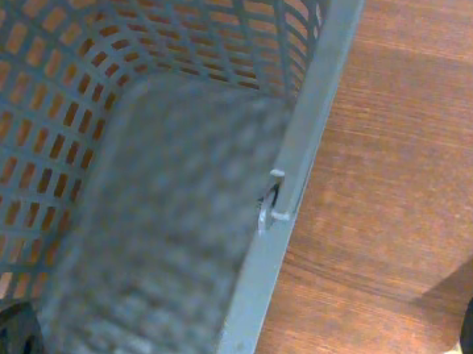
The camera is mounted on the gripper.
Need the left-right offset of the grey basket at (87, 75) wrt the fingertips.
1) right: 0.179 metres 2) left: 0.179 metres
2
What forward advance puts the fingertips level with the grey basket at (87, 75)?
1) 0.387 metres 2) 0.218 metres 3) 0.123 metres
1
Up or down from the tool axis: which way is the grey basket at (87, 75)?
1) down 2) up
1
